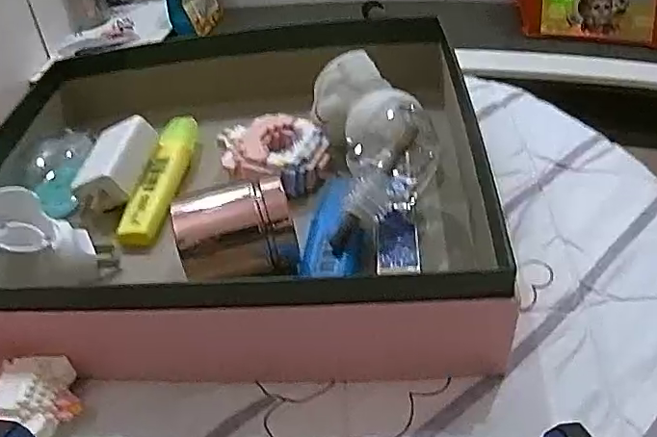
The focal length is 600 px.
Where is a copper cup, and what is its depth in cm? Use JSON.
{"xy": [238, 228], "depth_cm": 25.7}
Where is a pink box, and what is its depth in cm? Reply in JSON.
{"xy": [447, 320], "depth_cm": 20.9}
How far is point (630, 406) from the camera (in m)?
0.203
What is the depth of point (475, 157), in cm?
25.9
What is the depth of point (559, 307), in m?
0.245
